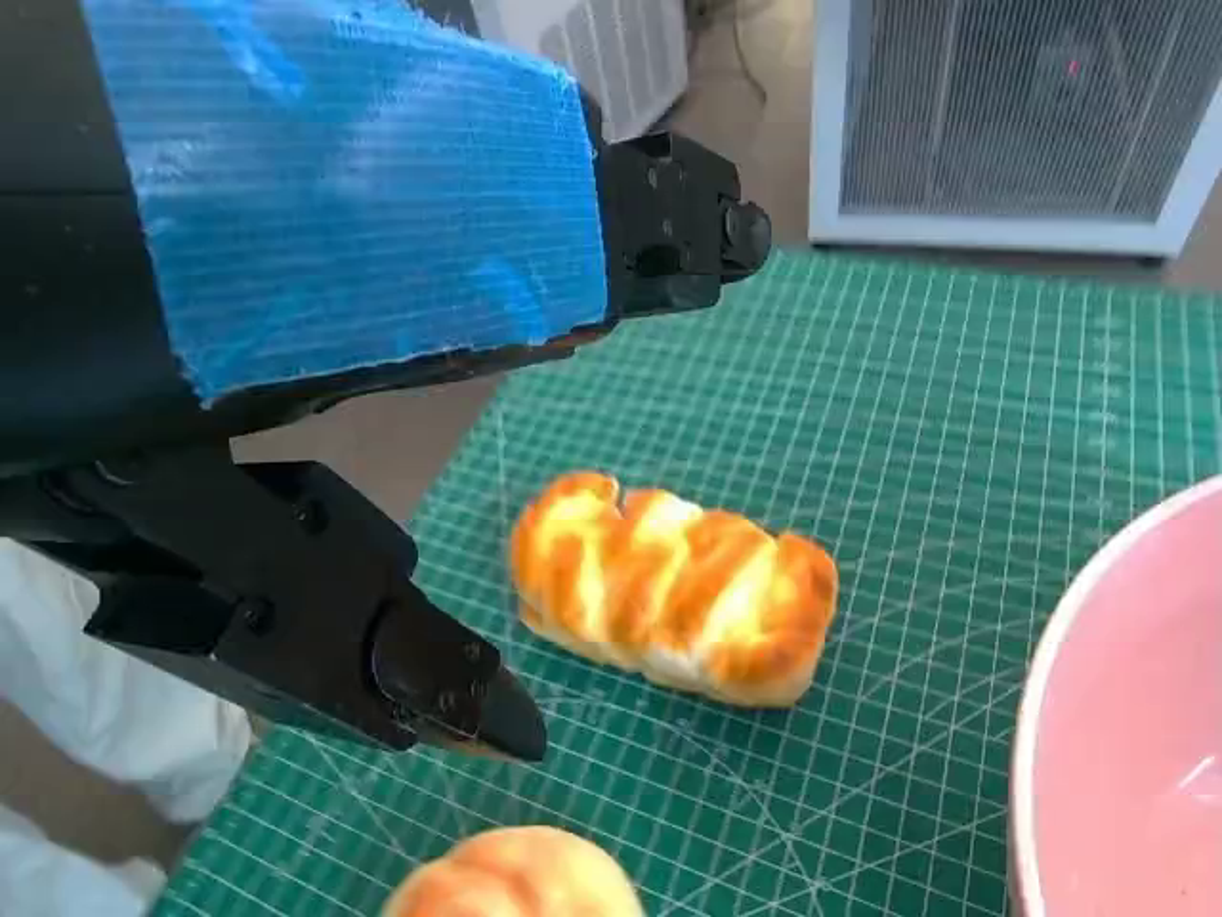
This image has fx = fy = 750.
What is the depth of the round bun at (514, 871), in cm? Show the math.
Actual span ~ 5.7 cm
Edge pixels: (413, 871), (625, 871)
Apparent span = 625 - 413 = 212 px
Distance from the camera = focal length * actual span / apparent span = 750 * 5.7 / 212 = 20.2 cm
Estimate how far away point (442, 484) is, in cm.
33.0
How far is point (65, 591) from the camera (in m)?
0.68
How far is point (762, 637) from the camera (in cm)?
22.5
